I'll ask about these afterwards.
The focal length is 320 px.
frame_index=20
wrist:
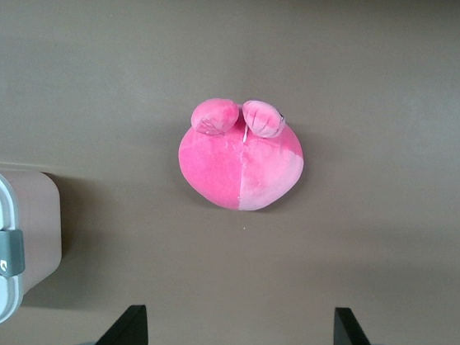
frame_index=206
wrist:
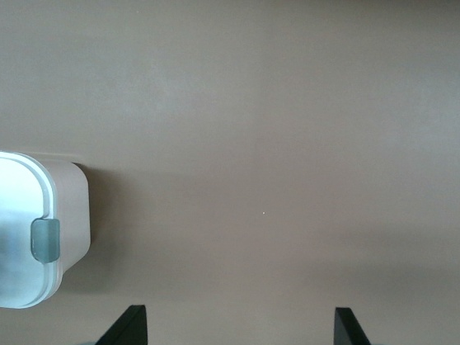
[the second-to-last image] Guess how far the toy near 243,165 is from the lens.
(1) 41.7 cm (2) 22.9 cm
(1)
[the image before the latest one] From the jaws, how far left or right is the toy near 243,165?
left by 1.5 cm
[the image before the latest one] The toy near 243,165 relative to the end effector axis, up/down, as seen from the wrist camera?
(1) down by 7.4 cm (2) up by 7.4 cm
(2)
